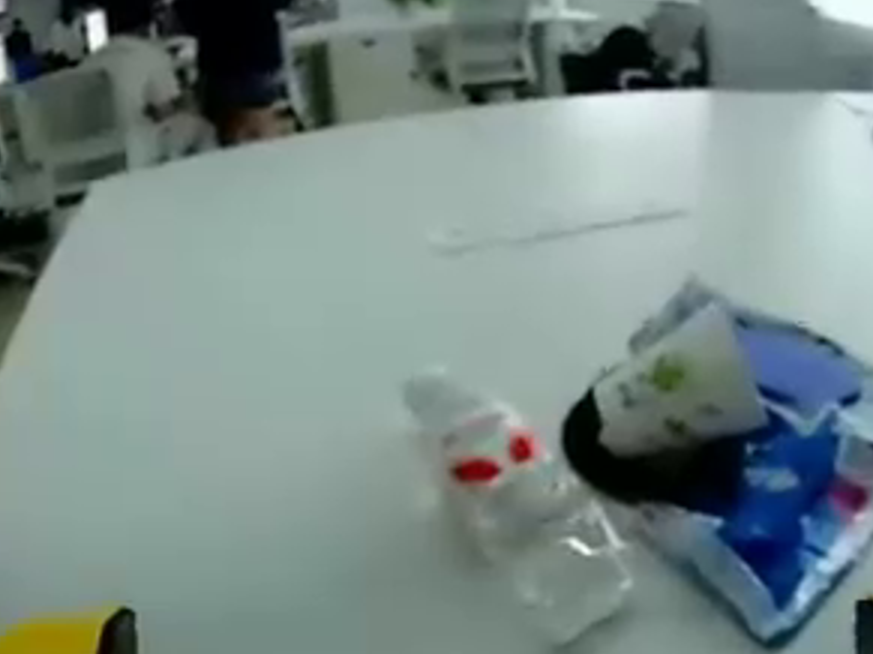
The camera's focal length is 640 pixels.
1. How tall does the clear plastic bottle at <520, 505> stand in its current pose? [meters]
0.057 meters.
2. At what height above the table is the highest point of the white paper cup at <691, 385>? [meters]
0.087 meters.
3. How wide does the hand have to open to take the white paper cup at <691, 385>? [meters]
0.060 meters.
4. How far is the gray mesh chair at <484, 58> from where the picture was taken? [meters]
3.213 meters.
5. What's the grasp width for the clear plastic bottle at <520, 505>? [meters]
0.054 meters.
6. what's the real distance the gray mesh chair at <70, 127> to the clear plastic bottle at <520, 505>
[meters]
2.604 meters.
